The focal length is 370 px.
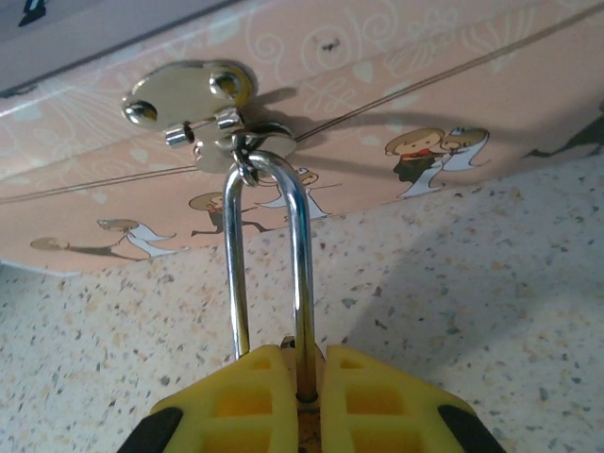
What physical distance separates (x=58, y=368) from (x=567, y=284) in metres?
0.181

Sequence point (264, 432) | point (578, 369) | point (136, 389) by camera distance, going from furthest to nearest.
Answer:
point (136, 389), point (578, 369), point (264, 432)

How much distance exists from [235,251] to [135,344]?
7.8 centimetres

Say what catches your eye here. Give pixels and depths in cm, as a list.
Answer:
- padlock (301, 274): 7.6 cm

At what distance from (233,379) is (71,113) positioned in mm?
59

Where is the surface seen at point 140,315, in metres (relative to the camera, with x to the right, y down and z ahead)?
(-0.063, 0.033, 0.141)

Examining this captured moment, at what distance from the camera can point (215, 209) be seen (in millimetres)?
113

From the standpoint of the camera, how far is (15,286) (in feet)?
0.544

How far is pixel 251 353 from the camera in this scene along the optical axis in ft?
0.278

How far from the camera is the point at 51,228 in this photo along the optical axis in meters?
0.113

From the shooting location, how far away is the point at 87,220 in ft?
0.363

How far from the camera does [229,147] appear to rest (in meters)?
0.078

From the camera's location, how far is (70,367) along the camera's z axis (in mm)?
143

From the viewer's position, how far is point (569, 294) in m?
0.101

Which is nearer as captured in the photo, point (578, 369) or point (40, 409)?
point (578, 369)

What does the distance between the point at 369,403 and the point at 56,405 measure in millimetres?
131

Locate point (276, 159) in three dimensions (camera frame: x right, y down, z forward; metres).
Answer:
(-0.005, -0.014, 0.074)

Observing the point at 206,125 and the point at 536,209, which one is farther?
the point at 536,209
